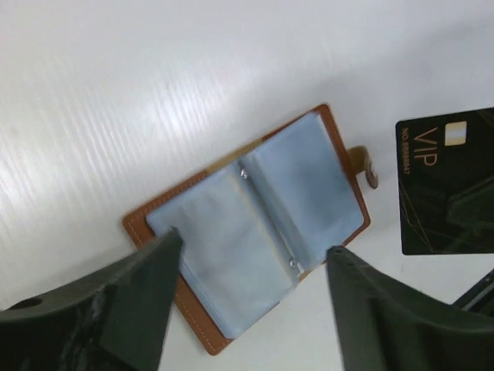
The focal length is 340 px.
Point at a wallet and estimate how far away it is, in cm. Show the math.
Location: (259, 217)
Opposite edges: (221, 158), (297, 283)
Apparent size = sqrt((297 - 221)**2 + (283 - 158)**2) = 146 px
Real size ~ 10.0 cm
Distance from the camera = focal length * real size / apparent size = 340 * 10.0 / 146 = 23.3 cm
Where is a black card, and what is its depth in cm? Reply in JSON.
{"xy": [450, 151], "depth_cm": 16.7}
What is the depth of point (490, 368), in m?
0.05
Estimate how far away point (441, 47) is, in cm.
30.5
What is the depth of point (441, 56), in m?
0.31
